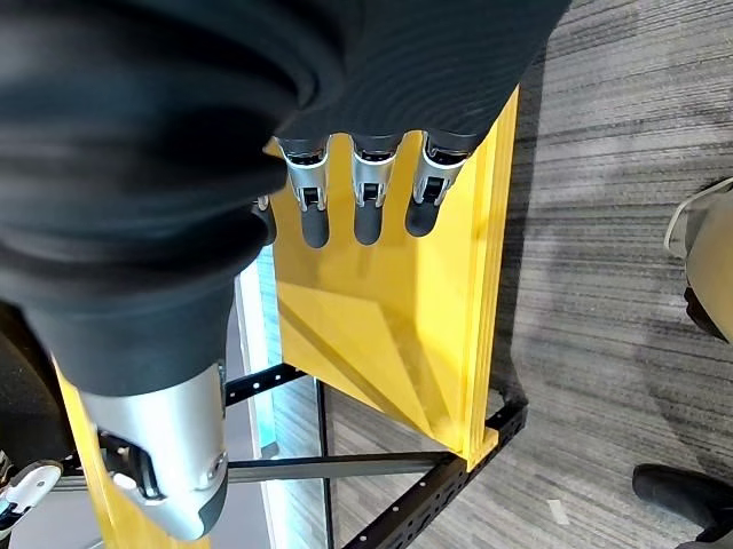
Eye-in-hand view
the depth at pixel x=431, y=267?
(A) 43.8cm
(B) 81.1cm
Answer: A
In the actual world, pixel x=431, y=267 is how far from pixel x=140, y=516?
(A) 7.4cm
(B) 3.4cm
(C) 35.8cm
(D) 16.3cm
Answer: C
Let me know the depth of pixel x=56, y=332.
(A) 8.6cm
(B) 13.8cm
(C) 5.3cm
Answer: C
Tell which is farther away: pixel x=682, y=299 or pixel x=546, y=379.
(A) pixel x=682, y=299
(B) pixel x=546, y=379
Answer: B
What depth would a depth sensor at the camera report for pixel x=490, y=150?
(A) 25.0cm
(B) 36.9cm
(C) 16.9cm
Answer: B
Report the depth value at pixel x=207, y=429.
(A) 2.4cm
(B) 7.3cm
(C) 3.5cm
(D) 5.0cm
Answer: B
